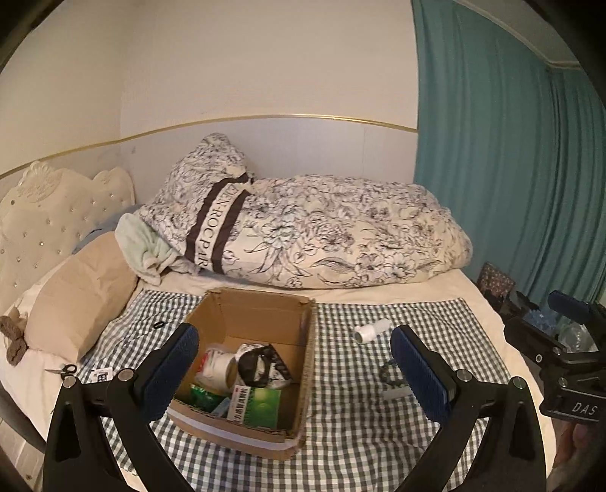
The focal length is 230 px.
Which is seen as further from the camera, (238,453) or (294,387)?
(294,387)

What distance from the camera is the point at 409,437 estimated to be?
0.979 ft

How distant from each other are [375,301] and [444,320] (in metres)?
0.223

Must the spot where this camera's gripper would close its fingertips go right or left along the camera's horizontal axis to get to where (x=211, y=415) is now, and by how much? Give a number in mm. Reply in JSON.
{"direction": "left", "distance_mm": 101}

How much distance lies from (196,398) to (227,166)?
2.771 feet

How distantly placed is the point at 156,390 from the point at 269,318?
42.9 cm

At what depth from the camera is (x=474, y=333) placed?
1.606 feet

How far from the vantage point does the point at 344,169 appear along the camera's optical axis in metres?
1.267

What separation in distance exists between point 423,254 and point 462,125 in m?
1.117

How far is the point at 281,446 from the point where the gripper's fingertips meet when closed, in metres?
0.220

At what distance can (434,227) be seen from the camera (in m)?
0.784

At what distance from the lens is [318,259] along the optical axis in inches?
26.97

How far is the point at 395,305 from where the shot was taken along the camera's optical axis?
628 mm

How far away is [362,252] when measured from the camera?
27.93 inches

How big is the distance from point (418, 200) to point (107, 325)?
3.949 ft

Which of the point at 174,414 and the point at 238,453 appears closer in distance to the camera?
the point at 174,414

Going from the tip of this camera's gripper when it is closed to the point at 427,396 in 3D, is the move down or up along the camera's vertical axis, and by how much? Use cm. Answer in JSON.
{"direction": "down", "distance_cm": 1.8}

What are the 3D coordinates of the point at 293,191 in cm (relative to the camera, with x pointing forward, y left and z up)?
(86.9, 0.0, 26.2)

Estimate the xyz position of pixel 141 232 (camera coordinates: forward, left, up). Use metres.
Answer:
(0.721, 0.557, 0.101)

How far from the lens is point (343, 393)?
1.336ft

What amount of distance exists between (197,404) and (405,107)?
1.579 m

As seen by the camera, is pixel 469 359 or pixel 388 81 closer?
pixel 469 359

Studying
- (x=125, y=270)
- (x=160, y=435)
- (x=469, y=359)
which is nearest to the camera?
(x=160, y=435)

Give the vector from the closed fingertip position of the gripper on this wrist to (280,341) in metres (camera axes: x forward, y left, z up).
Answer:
(0.385, 0.030, -0.155)

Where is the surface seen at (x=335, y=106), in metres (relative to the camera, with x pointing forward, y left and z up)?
(1.097, -0.235, 0.866)

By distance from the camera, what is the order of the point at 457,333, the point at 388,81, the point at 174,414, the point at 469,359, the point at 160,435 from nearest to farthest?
1. the point at 174,414
2. the point at 160,435
3. the point at 469,359
4. the point at 457,333
5. the point at 388,81

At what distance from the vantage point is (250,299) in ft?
1.554
